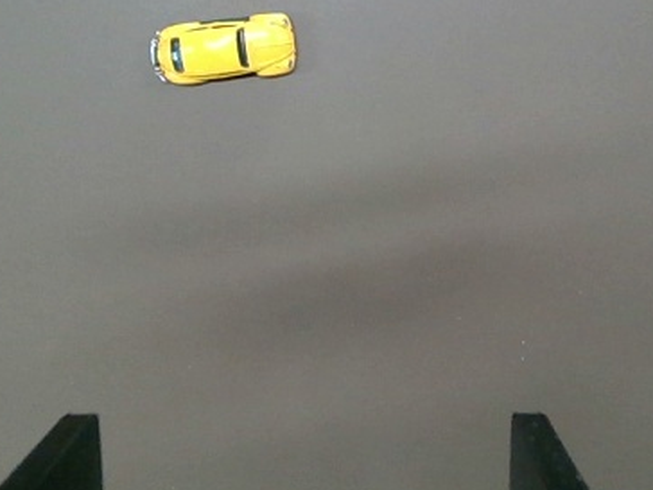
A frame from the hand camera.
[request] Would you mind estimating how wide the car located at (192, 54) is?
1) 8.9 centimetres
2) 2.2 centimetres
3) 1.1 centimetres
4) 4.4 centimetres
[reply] 4) 4.4 centimetres
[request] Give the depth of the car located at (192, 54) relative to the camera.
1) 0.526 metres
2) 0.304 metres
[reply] 1) 0.526 metres
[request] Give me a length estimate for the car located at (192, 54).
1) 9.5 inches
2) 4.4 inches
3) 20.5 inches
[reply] 2) 4.4 inches
